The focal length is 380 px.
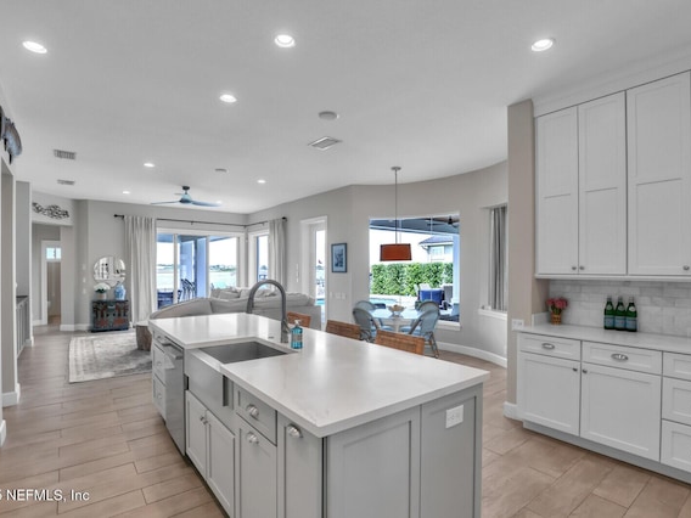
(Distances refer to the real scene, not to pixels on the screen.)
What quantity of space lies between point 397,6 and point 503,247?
4.14 metres

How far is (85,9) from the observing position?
2117mm

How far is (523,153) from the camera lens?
10.9ft

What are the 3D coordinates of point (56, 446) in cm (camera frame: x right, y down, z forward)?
(-226, 147, 295)

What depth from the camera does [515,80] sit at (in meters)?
2.93

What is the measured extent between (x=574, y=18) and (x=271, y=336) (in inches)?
106

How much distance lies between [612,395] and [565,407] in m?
0.36

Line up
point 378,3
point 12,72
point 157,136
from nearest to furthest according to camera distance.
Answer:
point 378,3 → point 12,72 → point 157,136

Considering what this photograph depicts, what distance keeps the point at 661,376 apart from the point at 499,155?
323 centimetres

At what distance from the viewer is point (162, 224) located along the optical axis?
30.0 feet

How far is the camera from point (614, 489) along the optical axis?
2390mm

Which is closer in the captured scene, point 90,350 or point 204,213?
point 90,350

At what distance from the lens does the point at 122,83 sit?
117 inches

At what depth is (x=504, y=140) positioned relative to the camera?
4.33 metres

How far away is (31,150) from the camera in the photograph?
15.5ft

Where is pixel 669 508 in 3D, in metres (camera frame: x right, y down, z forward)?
(1.89, 1.46, 2.19)

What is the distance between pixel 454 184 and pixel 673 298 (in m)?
3.59

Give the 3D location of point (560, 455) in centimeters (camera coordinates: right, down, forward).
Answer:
(161, 147, 281)

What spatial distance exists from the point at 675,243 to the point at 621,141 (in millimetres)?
841

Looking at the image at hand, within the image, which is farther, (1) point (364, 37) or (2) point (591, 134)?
(2) point (591, 134)

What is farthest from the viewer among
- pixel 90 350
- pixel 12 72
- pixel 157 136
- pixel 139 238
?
pixel 139 238

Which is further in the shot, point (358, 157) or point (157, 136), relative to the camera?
point (358, 157)

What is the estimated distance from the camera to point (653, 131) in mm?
2683
